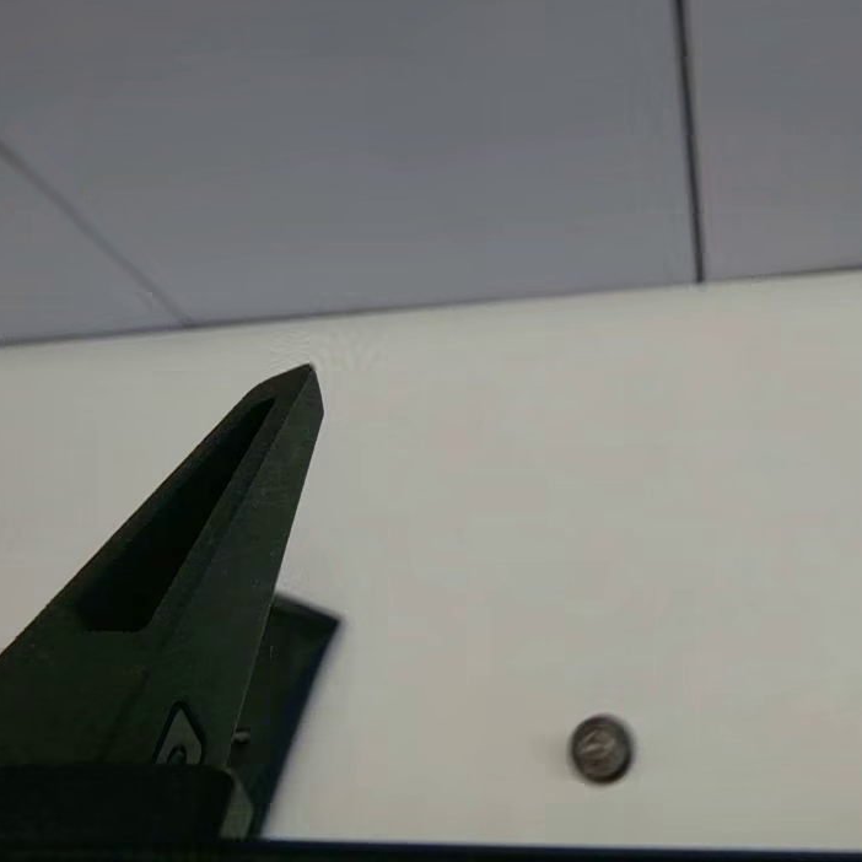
check: width of the knob < 2 cm? No
Find the depth of the knob. [centimeters] 42.1 cm
